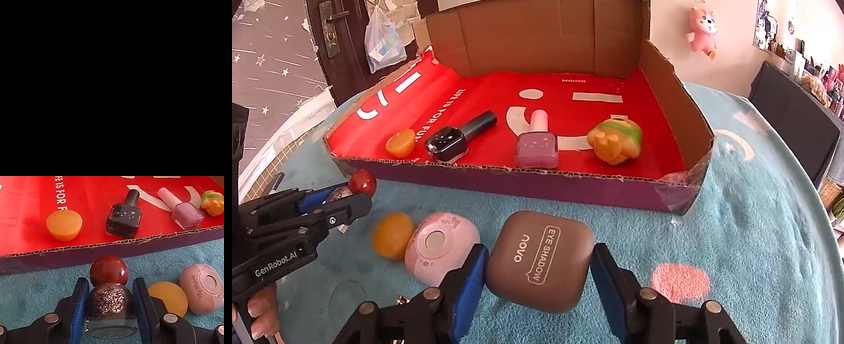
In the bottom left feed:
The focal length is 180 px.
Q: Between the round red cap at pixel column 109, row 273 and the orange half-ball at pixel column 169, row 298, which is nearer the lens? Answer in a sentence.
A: For the orange half-ball at pixel column 169, row 298 versus the round red cap at pixel column 109, row 273, closer to the camera is the round red cap.
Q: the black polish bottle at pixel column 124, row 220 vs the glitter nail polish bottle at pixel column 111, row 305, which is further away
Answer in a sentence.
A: Seen from the camera, of the black polish bottle at pixel column 124, row 220 and the glitter nail polish bottle at pixel column 111, row 305 the further one is the black polish bottle.
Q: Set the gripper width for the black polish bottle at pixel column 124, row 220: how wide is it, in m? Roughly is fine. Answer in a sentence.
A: The width across the black polish bottle at pixel column 124, row 220 works out to 0.03 meters.
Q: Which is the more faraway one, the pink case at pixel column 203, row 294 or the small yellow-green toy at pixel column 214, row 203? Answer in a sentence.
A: Between the pink case at pixel column 203, row 294 and the small yellow-green toy at pixel column 214, row 203, the one lying at greater depth is the small yellow-green toy.
